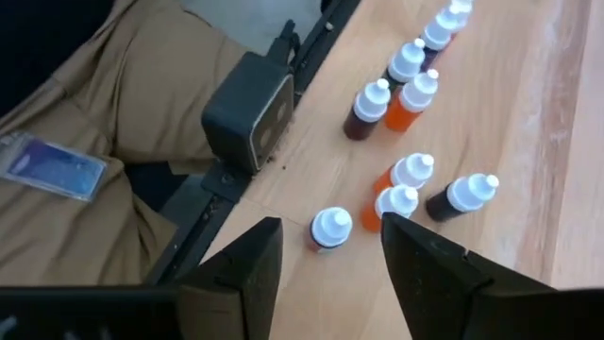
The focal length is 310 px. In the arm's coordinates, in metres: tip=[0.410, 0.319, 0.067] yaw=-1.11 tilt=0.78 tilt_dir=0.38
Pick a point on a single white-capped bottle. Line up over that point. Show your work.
Single white-capped bottle: pixel (330, 229)
Spot straight below the gripper: (320, 242)
Offset right in the image ≈ 0.004 m
Offset up in the image ≈ 0.005 m
Image right, in the arm's axes = (cos(yaw), sin(yaw)) = (cos(-1.11), sin(-1.11)) = (0.445, -0.896)
Image up, in the arm's axes = (-sin(yaw), cos(yaw)) = (0.896, 0.445)
Move = offset right * image right + offset up * image up = 0.004 * (0.445, -0.896) + 0.005 * (0.896, 0.445) = (0.006, -0.001) m
Target = tip + move = (0.410, 0.319) + (0.006, -0.001) = (0.416, 0.318) m
Length of the move = sqrt(0.006^2 + (-0.001)^2) = 0.006 m
Lined up before moving (within 0.02 m)? 0.006 < 0.02, so yes
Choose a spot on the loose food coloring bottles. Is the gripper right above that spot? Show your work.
Loose food coloring bottles: pixel (412, 170)
Spot straight below the gripper: (320, 242)
Offset right in the image ≈ 0.045 m
Offset up in the image ≈ 0.034 m
Image right, in the arm's axes = (cos(yaw), sin(yaw)) = (cos(-1.11), sin(-1.11)) = (0.445, -0.896)
Image up, in the arm's axes = (-sin(yaw), cos(yaw)) = (0.896, 0.445)
Move = offset right * image right + offset up * image up = 0.045 * (0.445, -0.896) + 0.034 * (0.896, 0.445) = (0.050, -0.025) m
Target = tip + move = (0.410, 0.319) + (0.050, -0.025) = (0.460, 0.294) m
Length of the move = sqrt(0.050^2 + (-0.025)^2) = 0.056 m
Lined up (within 0.02 m)? 0.056 >= 0.02, so no
